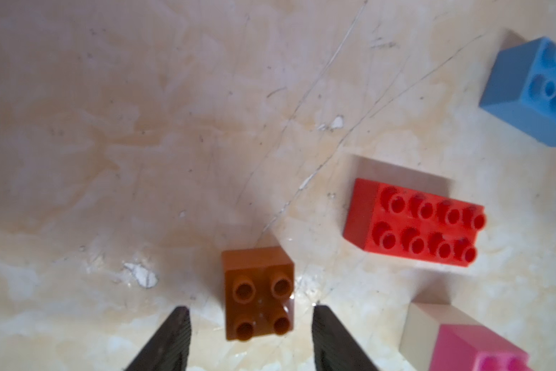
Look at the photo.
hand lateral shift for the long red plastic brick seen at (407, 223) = 3 inches to the right.
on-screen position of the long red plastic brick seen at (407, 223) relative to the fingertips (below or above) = Above.
